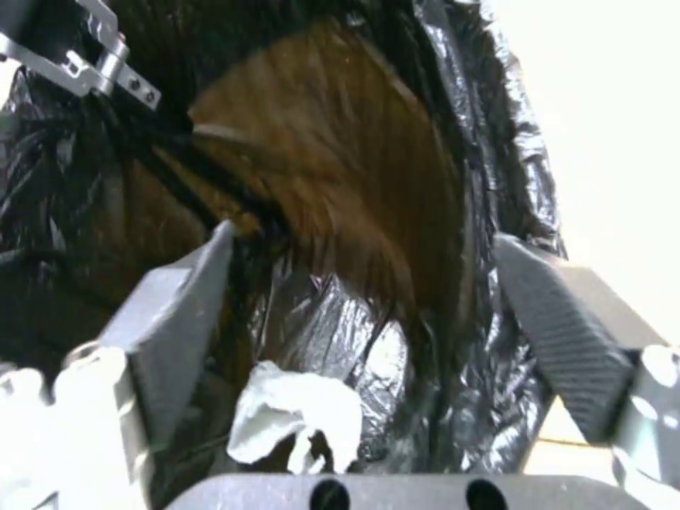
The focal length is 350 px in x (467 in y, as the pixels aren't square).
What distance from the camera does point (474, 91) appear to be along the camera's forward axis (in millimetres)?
104
